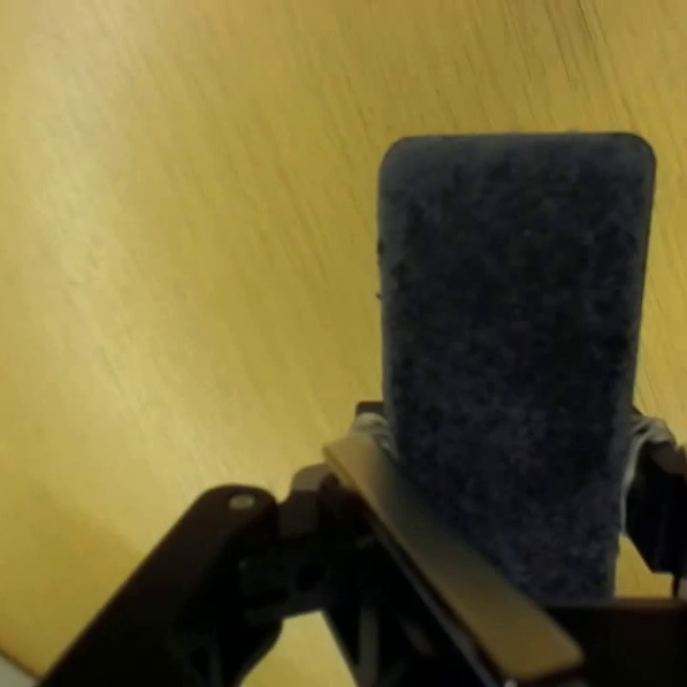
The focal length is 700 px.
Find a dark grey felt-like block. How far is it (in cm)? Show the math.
Location: (512, 211)
Edge pixels: (385, 355), (634, 371)
Apparent span = √((634 - 385)² + (371 - 355)²) = 250 px
Real span ≈ 5.2 cm
Depth = focal length × real span / apparent span = 700 × 5.2 / 250 = 14.6 cm
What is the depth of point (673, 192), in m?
0.27
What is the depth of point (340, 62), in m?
0.28
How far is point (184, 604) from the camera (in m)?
0.09
